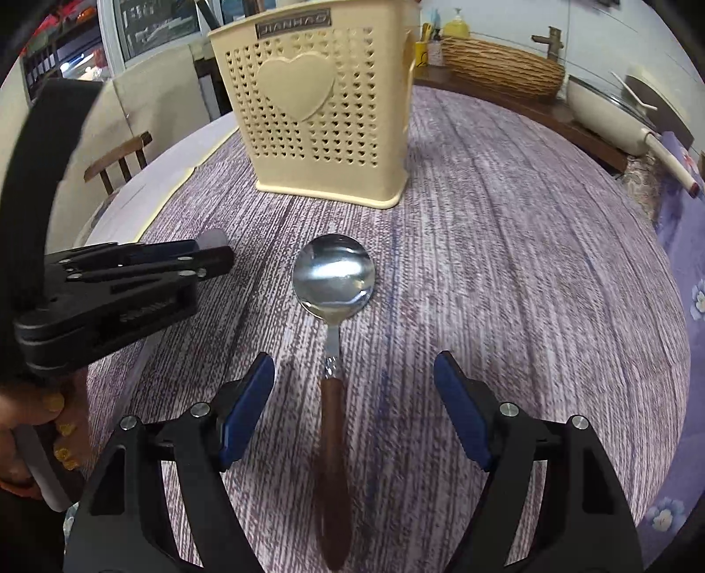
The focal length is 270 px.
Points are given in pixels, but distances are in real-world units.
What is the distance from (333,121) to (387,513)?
22.0 cm

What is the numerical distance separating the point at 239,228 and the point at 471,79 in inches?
27.86

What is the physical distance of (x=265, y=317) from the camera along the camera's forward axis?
5.86 inches

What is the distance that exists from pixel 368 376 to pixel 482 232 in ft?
0.430

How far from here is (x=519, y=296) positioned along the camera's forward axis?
5.74 inches

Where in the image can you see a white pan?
(608, 115)

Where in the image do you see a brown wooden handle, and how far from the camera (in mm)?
[332, 455], 98 mm

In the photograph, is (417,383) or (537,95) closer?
(417,383)

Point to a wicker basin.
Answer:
[498,66]

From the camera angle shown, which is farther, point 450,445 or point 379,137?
point 379,137

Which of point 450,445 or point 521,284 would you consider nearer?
point 450,445

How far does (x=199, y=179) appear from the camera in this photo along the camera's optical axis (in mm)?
261

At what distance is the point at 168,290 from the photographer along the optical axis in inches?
3.26

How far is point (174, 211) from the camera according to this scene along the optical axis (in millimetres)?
225

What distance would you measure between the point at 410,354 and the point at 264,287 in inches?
3.74

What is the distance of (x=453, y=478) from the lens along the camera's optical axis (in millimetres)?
92

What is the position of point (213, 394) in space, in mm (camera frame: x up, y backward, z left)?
(-58, -121, 74)

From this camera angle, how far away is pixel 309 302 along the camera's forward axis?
14.2 cm

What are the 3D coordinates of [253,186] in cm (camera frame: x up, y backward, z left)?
(9.4, -23.4, 9.5)

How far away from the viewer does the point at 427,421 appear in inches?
4.32
